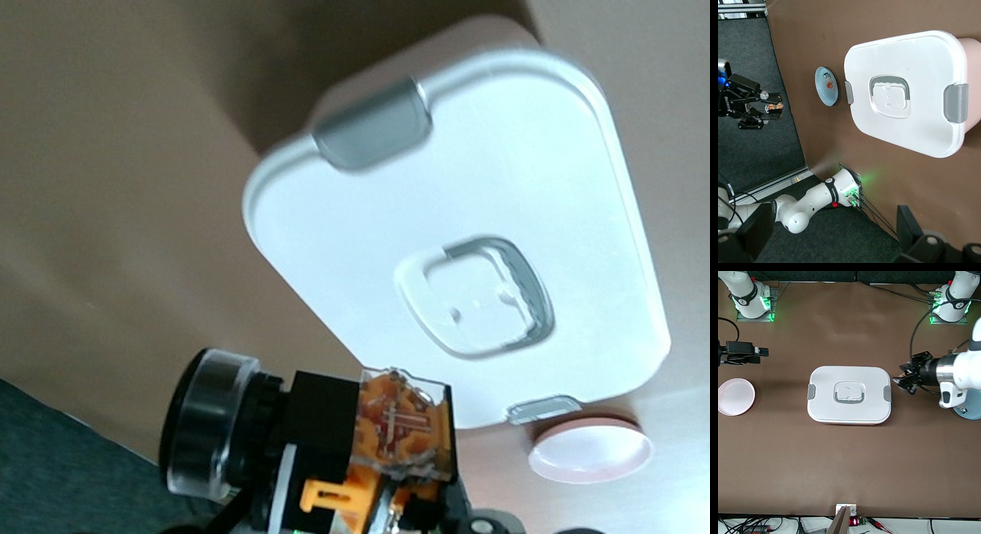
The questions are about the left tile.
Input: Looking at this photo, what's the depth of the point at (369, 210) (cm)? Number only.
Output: 33.5
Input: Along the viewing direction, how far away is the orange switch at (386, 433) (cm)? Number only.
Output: 13.1
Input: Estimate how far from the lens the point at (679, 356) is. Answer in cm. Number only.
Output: 64.0
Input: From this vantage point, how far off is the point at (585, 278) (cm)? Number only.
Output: 35.7
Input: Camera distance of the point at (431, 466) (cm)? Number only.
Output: 12.8
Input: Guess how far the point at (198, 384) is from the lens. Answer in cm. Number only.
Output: 13.1
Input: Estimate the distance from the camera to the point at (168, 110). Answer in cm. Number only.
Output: 47.7
